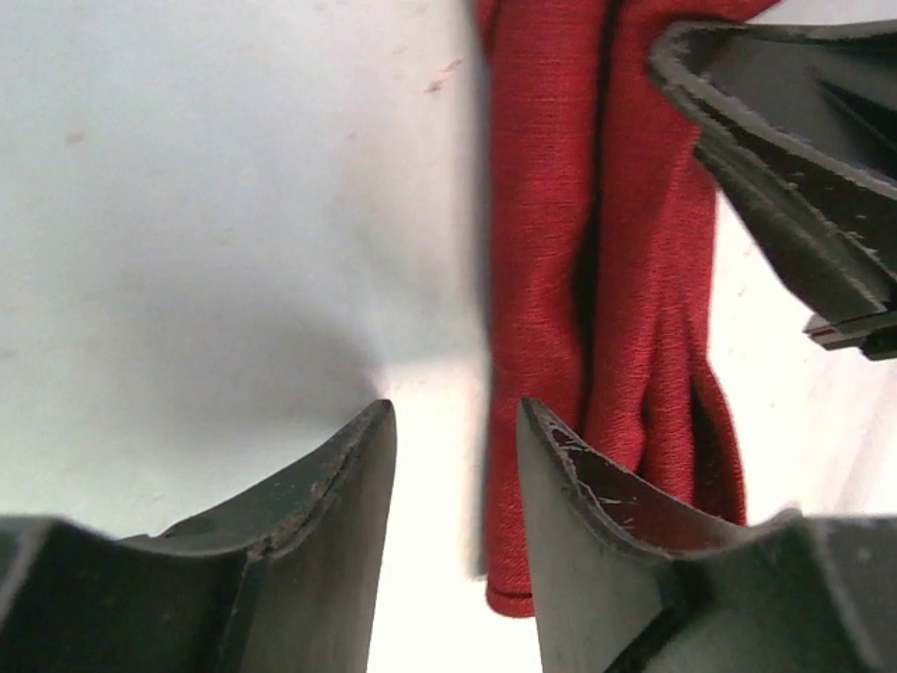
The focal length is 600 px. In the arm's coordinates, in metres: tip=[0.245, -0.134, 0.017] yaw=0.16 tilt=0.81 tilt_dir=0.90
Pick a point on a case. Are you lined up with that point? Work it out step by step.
Case: at (562, 253)
Spot straight below the gripper: (417, 393)
Offset right in the picture ~ 0.032 m
Offset up in the picture ~ 0.036 m
Picture right, in the arm's axes = (cos(yaw), sin(yaw)) = (cos(0.16), sin(0.16)) = (0.987, 0.159)
Picture up, in the arm's axes = (-sin(yaw), cos(yaw)) = (-0.159, 0.987)
Move = offset right * picture right + offset up * picture up = 0.032 * (0.987, 0.159) + 0.036 * (-0.159, 0.987) = (0.026, 0.041) m
Goal = tip + move = (0.245, -0.134) + (0.026, 0.041) = (0.271, -0.093) m
Length of the move = sqrt(0.026**2 + 0.041**2) = 0.049 m
Lined up (within 0.02 m)? 0.049 >= 0.02, so no
